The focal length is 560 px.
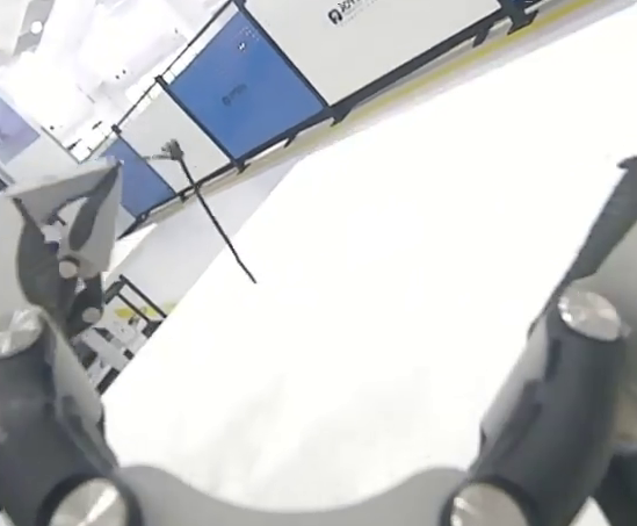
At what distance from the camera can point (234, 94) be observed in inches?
146.88

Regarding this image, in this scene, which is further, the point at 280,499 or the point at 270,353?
the point at 270,353

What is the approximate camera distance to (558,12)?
2131 mm

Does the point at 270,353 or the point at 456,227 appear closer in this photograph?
the point at 456,227

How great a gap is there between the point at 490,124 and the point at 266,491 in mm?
351

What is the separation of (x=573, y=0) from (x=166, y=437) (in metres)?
2.40

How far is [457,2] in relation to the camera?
2438mm

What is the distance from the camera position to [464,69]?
8.105 ft

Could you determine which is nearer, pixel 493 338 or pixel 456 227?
pixel 493 338

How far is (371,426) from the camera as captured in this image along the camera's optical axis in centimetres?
32.0

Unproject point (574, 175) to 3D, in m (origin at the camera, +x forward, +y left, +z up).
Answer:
(0.339, -0.170, 0.062)

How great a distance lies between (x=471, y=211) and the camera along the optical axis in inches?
15.60

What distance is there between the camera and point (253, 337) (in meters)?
0.51

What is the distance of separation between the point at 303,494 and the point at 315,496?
1.1cm

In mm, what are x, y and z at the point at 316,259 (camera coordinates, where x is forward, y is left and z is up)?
(533, -2, 13)

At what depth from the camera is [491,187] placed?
1.311ft

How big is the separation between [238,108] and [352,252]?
362.6 centimetres
